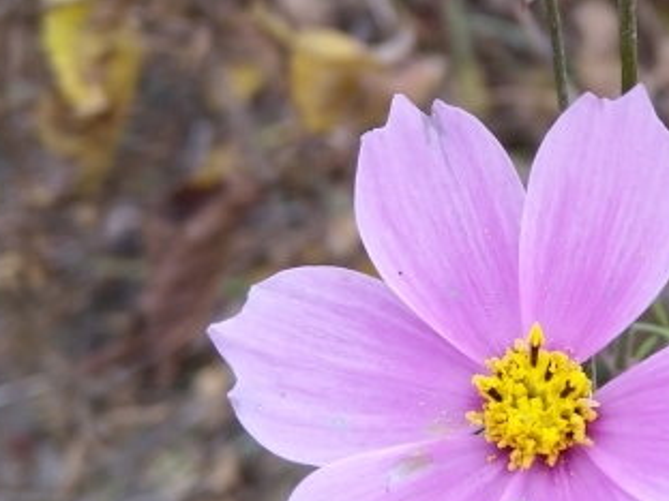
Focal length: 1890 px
Input: What's the depth to the pink cosmos flower at (513, 388)?
Output: 8.9 inches
Input: Which of the pink petal at (603, 219) and the dry yellow leaf at (91, 41) is the camera farther from?
Output: the dry yellow leaf
Input: If I drew a straight line from the pink cosmos flower at (513, 388) to the point at (382, 403), how long would it be?
Output: 0.6 inches
Input: What's the camera depth reading for the point at (382, 403)?
Output: 8.8 inches
Input: For this image, determine the depth of the point at (526, 219).
Output: 8.8 inches
